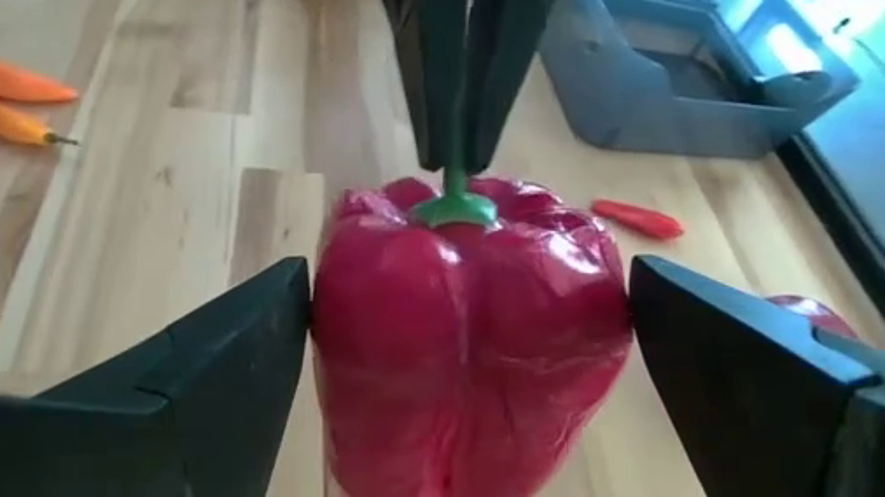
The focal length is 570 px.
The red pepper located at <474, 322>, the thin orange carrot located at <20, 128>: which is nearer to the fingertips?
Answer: That would be the red pepper.
